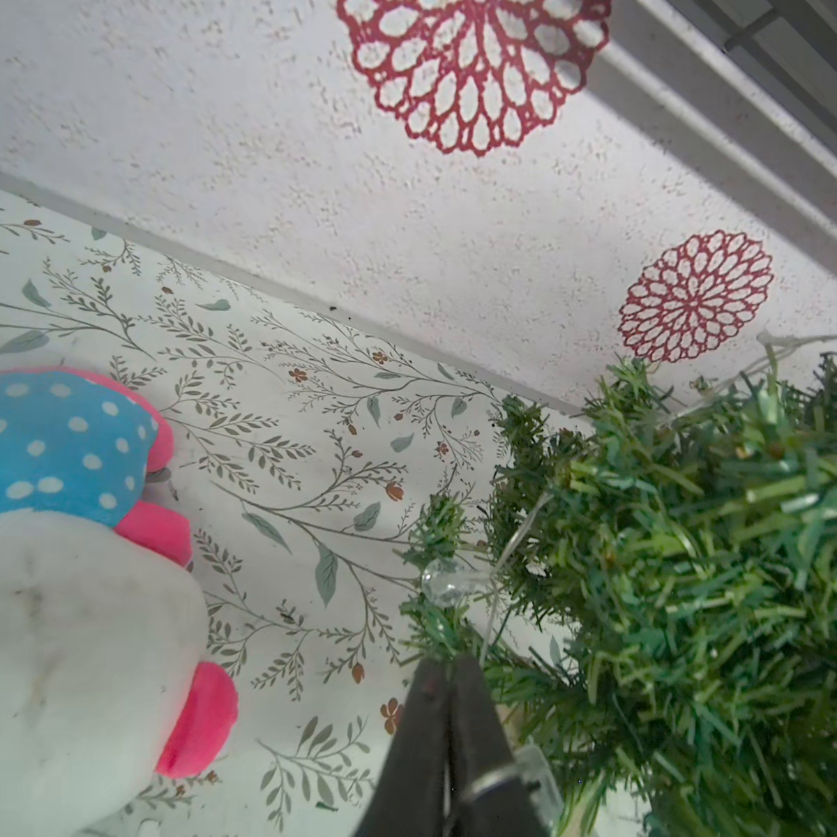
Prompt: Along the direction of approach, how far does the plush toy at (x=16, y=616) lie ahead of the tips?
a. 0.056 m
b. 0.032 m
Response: a.

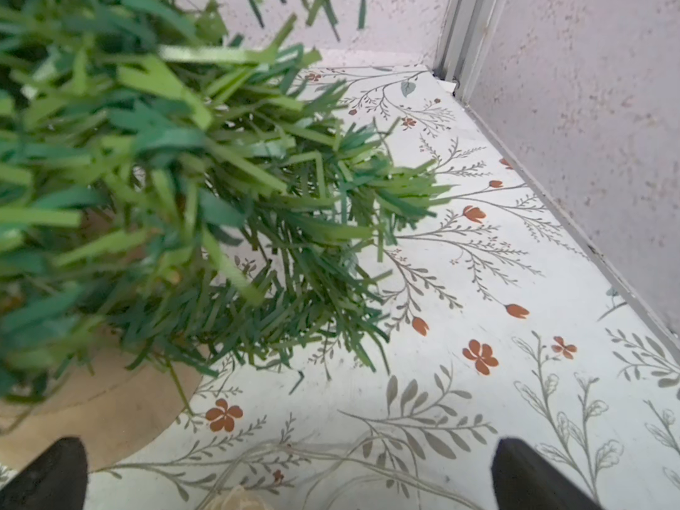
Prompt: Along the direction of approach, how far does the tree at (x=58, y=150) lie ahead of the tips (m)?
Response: 0.011 m

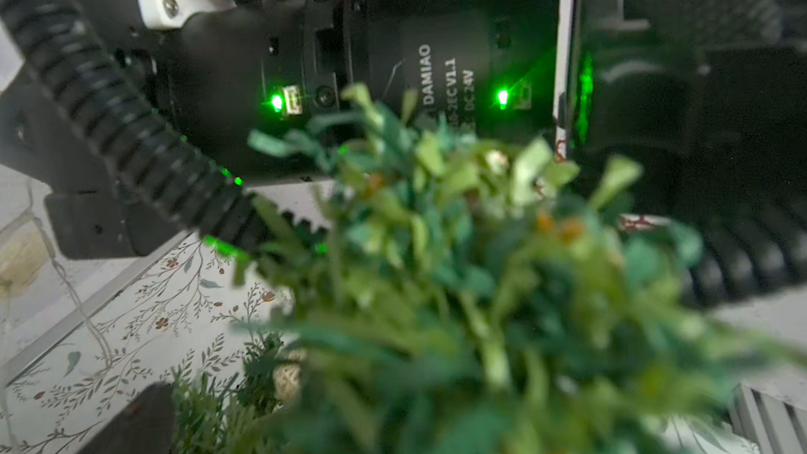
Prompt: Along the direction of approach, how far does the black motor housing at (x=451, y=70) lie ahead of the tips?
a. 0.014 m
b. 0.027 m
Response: b.

